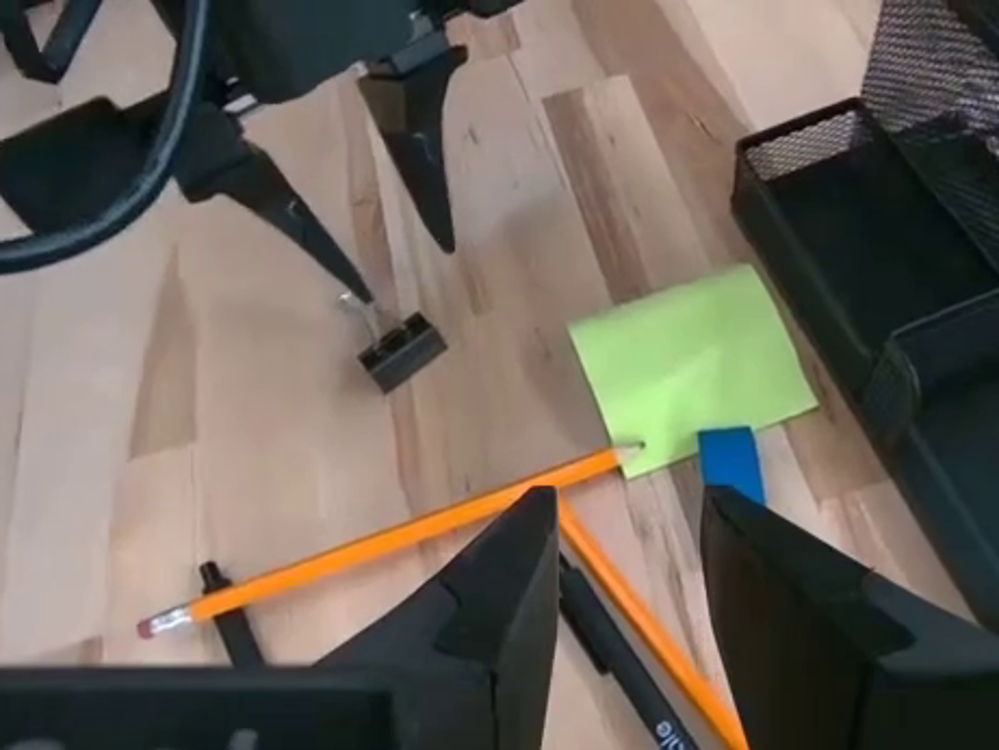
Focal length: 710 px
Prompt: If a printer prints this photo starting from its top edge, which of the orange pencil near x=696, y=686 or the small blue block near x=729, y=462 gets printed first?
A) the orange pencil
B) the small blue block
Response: B

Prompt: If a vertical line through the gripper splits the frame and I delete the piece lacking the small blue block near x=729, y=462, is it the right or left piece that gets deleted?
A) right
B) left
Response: B

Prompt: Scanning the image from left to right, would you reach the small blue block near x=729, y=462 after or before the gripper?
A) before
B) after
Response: B

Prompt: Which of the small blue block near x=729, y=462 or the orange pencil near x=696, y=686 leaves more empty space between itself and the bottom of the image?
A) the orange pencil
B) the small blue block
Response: B

